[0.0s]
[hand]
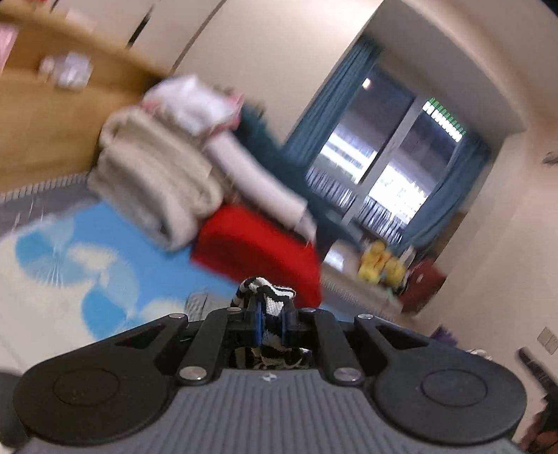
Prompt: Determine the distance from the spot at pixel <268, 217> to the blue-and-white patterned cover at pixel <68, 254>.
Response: 0.759 metres

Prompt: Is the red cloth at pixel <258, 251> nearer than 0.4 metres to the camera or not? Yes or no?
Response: no

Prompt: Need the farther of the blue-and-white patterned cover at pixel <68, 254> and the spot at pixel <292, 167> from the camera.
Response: the spot at pixel <292, 167>

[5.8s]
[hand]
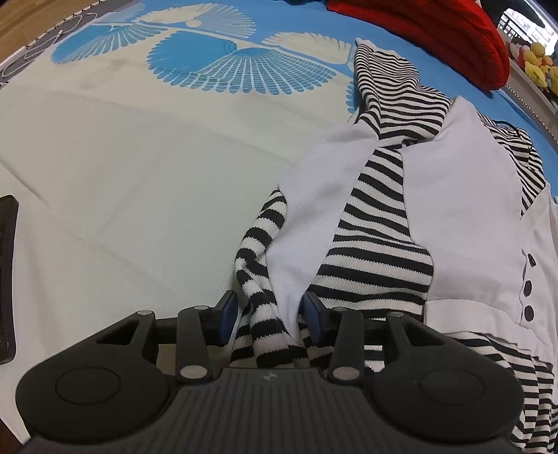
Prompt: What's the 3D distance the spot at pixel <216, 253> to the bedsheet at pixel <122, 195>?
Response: 0.092 metres

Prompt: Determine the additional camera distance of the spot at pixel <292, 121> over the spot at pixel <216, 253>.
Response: 0.070 metres

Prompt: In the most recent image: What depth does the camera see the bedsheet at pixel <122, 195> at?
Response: 0.179 metres

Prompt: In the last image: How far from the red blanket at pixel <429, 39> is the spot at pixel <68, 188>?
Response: 0.854 metres

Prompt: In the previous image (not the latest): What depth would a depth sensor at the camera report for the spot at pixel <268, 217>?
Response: 1.067 metres

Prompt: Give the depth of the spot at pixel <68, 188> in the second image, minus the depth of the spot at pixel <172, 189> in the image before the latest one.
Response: -0.704 metres

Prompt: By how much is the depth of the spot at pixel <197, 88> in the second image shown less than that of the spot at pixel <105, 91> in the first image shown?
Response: 0.482 metres

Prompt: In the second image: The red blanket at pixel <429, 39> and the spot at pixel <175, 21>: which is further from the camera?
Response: the red blanket at pixel <429, 39>

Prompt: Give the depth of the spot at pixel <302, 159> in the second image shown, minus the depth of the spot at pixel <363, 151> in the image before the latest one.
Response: -2.045 metres

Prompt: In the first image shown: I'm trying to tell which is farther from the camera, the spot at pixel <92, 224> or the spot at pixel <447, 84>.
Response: the spot at pixel <447, 84>

